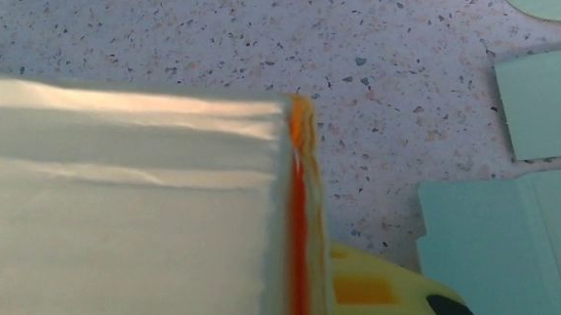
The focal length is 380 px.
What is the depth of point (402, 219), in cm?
13.0
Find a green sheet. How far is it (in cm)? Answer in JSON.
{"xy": [548, 90], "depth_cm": 13.0}
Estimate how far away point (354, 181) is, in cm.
13.8
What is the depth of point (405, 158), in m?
0.137
